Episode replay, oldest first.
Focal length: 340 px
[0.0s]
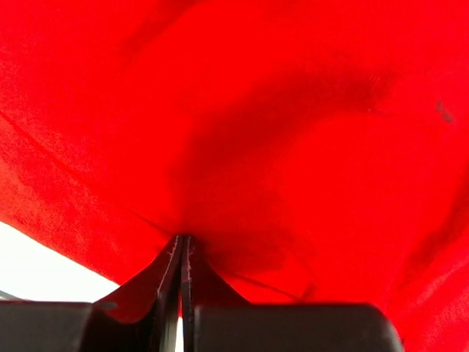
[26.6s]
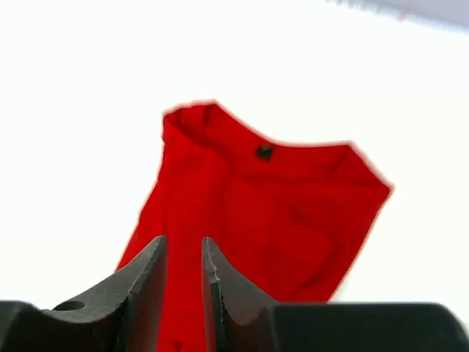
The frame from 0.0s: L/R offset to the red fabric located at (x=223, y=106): 1.5 centimeters to the right
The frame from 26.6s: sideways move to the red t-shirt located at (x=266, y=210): 7.7 centimeters to the right
